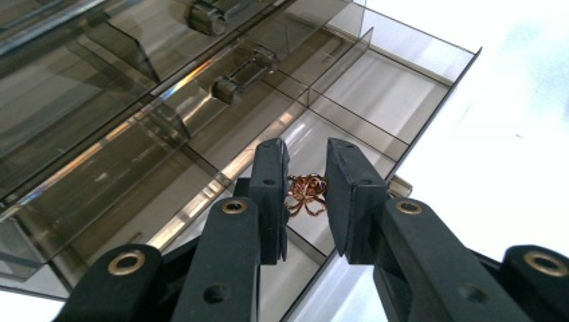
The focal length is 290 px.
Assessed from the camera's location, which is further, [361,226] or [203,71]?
[203,71]

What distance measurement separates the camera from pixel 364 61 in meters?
0.205

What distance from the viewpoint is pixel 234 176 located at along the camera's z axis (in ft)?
0.526

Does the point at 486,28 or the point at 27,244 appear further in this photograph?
the point at 486,28

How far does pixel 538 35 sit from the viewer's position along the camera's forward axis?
0.710ft

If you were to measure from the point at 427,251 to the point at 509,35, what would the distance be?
0.796 ft

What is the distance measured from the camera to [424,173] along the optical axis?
157 millimetres

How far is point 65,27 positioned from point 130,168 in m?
0.055

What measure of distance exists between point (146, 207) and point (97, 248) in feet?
0.096

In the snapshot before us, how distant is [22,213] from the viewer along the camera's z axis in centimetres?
9.0

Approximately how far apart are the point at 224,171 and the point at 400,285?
0.114 m

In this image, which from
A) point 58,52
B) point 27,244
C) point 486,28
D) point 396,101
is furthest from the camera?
point 486,28

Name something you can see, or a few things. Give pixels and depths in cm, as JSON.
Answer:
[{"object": "pulled-out drawer", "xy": [349, 101], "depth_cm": 18.5}]

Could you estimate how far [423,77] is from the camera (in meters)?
0.195

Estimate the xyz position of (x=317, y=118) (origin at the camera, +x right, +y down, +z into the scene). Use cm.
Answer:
(2.1, -2.6, 17.9)

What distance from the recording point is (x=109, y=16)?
0.079m

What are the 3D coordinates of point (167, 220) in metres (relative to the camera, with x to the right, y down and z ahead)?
(-0.060, 0.031, 0.150)

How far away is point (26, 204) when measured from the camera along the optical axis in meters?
0.089
